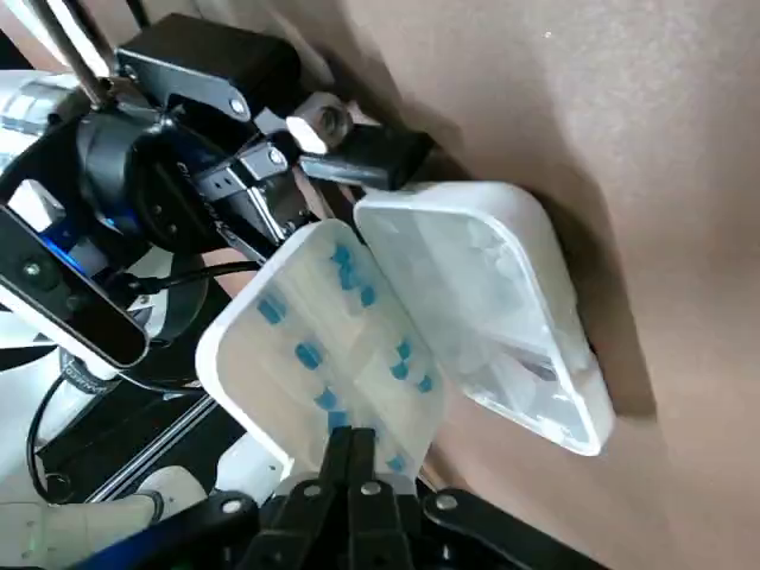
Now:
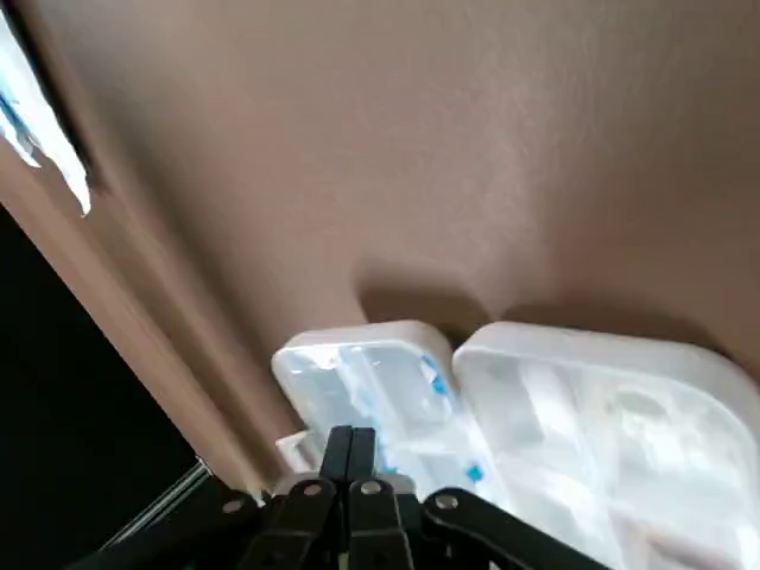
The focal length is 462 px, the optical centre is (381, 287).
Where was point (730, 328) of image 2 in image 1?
[524, 168]
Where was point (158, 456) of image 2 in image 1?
hidden
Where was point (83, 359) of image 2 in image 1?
hidden
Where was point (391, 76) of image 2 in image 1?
out of view
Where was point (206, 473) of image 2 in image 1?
hidden
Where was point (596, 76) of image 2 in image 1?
out of view
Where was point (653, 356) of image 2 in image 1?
[461, 193]
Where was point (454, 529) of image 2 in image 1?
on the gripper
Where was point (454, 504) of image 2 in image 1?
on the gripper
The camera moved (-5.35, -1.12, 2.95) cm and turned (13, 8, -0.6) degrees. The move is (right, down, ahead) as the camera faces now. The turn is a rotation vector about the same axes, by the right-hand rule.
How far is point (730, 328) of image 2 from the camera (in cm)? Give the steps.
In image 1: (524, 168)
Lens distortion: small
Corrected for the turn = (524, 168) rotated by (-13, -8, 0.6) degrees = (453, 279)
Shift in x = 453 − 730 = -277 px
Pixels from centre = 453 − 381 = 72 px
Depth = (focal length × move right − pixels from centre × move ahead) ÷ shift = (462 × (-5.35) − 72 × 2.95) ÷ (-277) = (-2471.7 − 212.4) ÷ (-277) = -2684.1 ÷ (-277) = 9.7 cm
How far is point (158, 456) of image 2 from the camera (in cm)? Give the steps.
In image 1: hidden, so can't triangulate
Depth ≈ 121.7 cm
